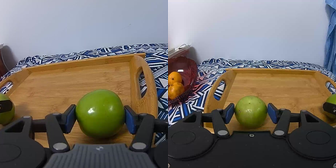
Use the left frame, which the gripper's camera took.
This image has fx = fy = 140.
Q: nearer the camera? the shinier green fruit at (x=100, y=113) or the tray at (x=83, y=64)
A: shinier green fruit
Q: Any idea how wide the shinier green fruit at (x=100, y=113) is (centimetres)?
A: 4.5
